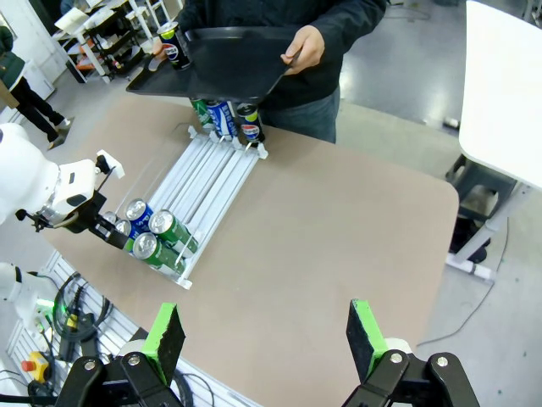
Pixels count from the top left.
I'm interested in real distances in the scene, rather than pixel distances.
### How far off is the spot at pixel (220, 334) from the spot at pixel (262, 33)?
64.0 centimetres

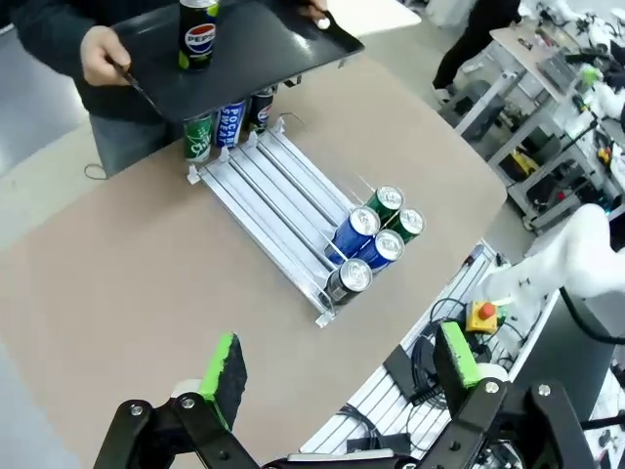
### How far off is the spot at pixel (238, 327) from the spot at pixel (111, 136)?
53.8 centimetres

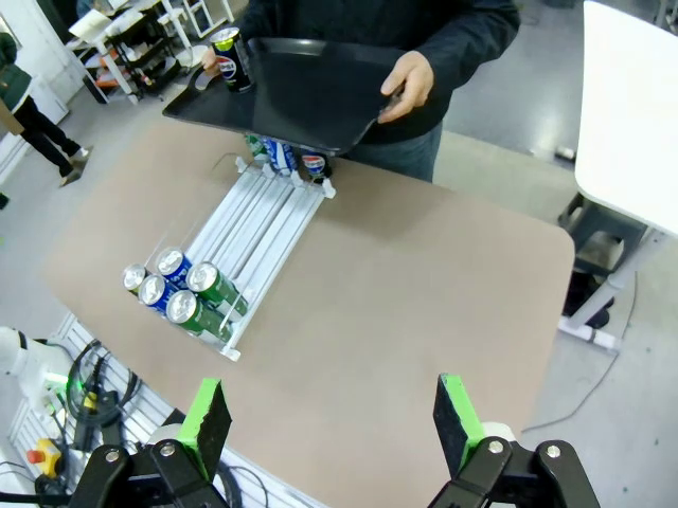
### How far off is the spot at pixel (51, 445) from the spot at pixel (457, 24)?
114.6 centimetres

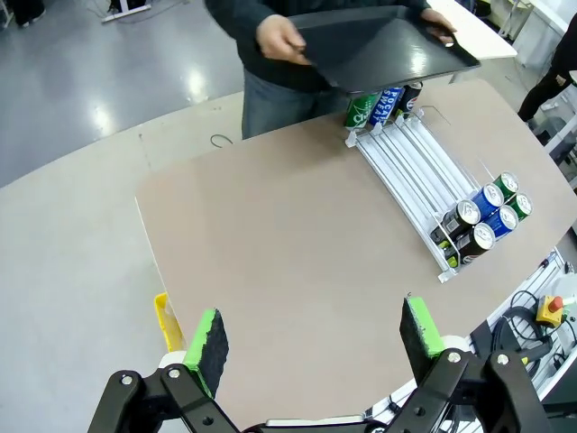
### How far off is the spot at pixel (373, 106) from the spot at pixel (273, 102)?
27.6 centimetres

